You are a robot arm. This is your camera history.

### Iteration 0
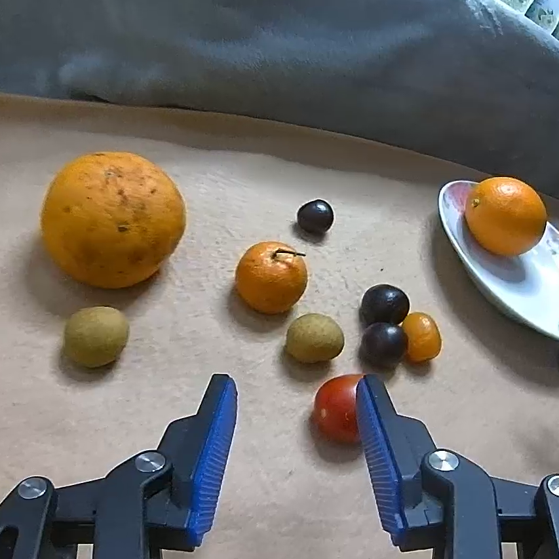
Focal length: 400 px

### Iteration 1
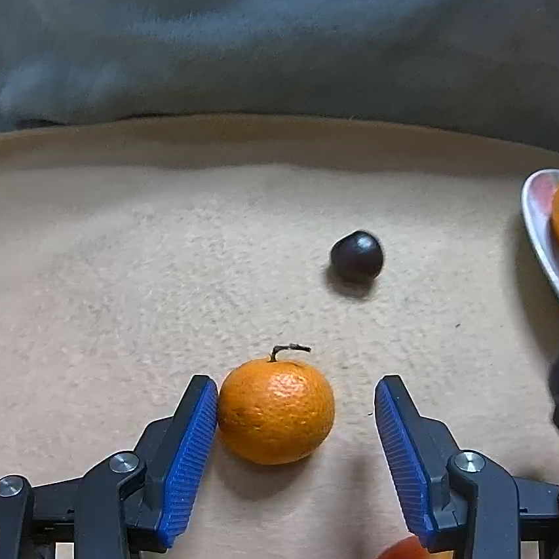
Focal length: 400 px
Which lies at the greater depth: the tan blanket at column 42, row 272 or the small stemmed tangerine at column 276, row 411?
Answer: the tan blanket
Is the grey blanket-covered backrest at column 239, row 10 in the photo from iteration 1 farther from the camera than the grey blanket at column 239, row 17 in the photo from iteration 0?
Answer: no
